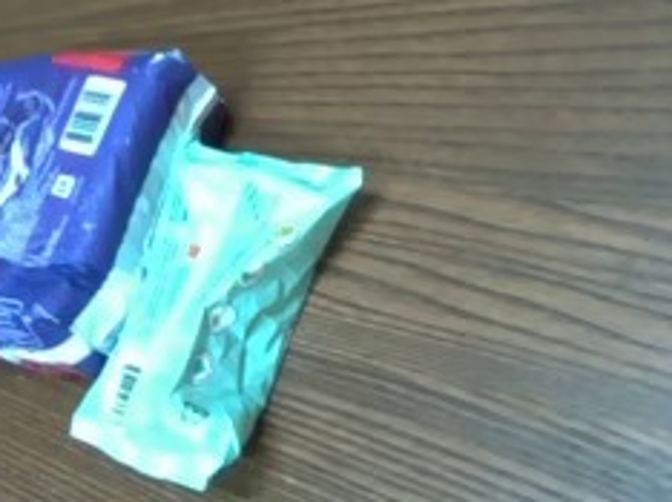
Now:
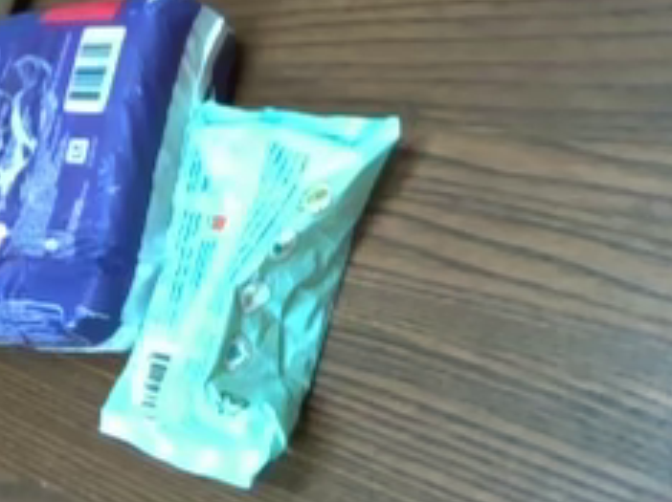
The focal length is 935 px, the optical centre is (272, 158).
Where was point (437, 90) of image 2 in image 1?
[442, 150]
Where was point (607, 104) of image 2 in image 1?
[597, 170]
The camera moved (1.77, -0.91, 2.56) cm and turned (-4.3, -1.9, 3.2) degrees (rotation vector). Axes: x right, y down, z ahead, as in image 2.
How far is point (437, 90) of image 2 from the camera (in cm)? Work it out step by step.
In image 1: (442, 150)
Lens distortion: small
Without the rotation = (442, 150) rotated by (4.3, 1.9, -3.2) degrees = (472, 69)
Shift in x = 472 − 437 = 35 px
Pixels from centre = 472 − 272 = 200 px
Depth = (focal length × move right − pixels from centre × move ahead) / shift = (935 × 1.77 − 200 × 2.56) / 35 = (1654.95 − 512) / 35 = 1142.95 / 35 = 32.7 cm
